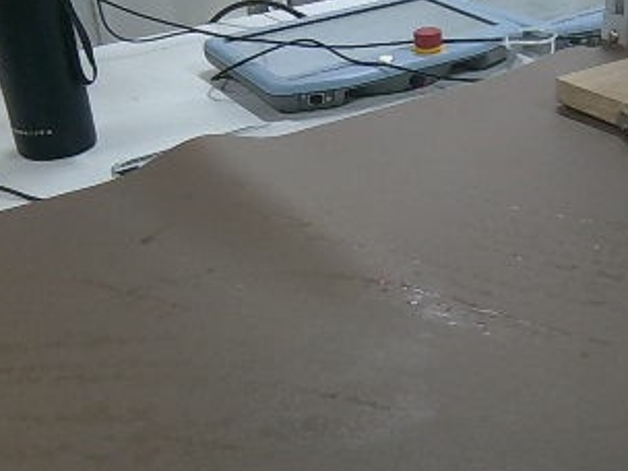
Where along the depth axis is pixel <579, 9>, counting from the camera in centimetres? 108.6
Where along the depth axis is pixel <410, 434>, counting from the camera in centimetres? 32.6
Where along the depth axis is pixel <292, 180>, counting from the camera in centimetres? 52.8
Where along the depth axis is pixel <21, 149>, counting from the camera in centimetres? 89.8
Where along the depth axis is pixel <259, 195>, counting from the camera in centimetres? 51.5
